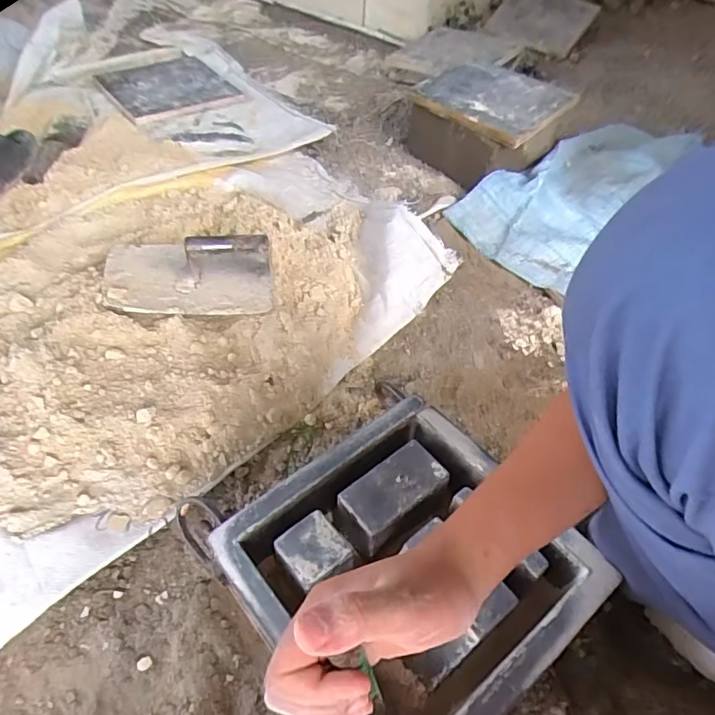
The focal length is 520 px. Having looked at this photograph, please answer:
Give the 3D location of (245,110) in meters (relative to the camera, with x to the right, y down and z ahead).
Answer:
(-0.228, -0.506, 1.095)

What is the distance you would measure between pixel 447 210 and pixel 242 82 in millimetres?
580

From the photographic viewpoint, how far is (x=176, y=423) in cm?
59.4

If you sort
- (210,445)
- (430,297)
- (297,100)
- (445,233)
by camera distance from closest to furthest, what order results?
(210,445) < (430,297) < (445,233) < (297,100)

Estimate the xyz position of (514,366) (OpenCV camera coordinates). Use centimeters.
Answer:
(22.0, 1.3, 73.5)

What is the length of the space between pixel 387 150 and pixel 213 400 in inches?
27.43

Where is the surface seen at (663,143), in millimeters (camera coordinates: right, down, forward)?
(631, -438, 1102)

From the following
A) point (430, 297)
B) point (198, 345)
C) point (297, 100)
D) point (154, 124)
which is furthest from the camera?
point (297, 100)

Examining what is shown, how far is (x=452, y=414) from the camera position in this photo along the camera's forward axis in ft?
2.197

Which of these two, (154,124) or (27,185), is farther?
(154,124)

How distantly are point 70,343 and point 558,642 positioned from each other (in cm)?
60.4

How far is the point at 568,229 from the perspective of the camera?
952mm

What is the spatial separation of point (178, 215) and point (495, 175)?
0.548 m

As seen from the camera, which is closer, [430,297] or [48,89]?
[430,297]

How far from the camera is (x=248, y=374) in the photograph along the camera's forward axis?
2.120 feet

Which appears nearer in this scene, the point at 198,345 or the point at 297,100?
the point at 198,345

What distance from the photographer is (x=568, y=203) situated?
986 mm

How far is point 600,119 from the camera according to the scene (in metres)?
1.277

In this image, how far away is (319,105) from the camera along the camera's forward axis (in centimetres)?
116.3

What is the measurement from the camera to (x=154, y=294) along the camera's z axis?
69.7 cm

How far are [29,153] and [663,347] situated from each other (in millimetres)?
976

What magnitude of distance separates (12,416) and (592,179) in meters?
1.074

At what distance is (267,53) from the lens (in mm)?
1282
